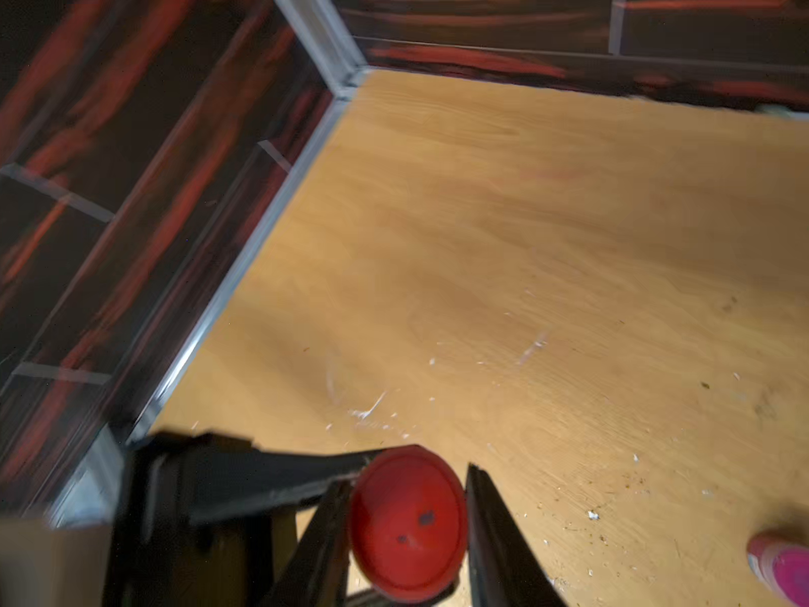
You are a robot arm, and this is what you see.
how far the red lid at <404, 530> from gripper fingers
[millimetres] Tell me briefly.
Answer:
11mm from the fingertips.
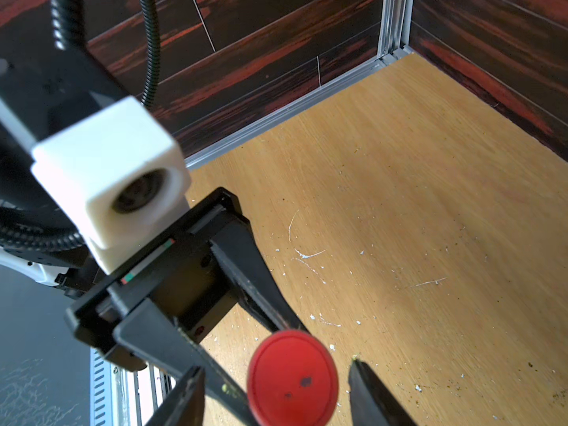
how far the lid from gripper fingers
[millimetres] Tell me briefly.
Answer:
8mm from the fingertips.
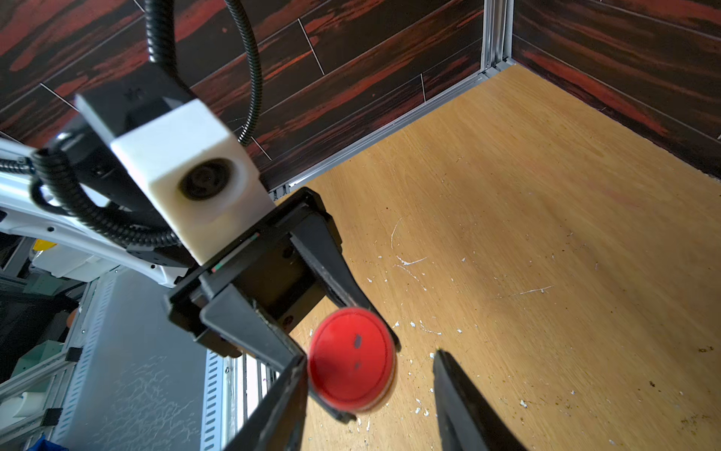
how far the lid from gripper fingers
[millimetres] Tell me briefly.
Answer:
7mm from the fingertips.
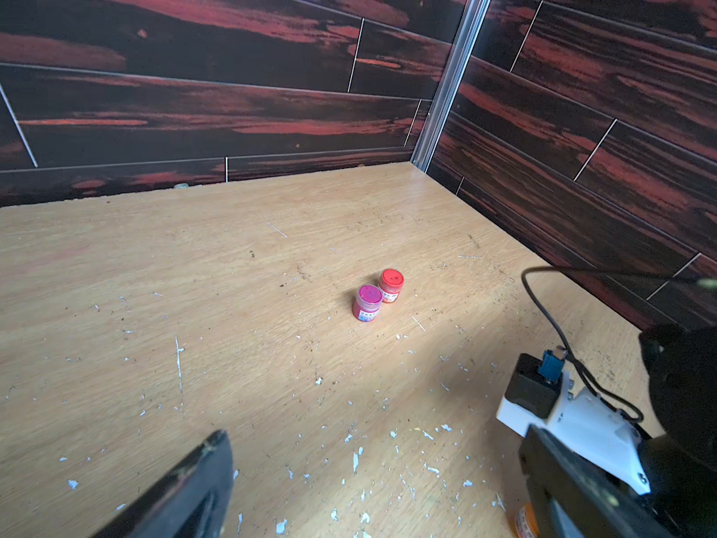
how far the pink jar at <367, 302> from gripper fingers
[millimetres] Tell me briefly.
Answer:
270mm from the fingertips.
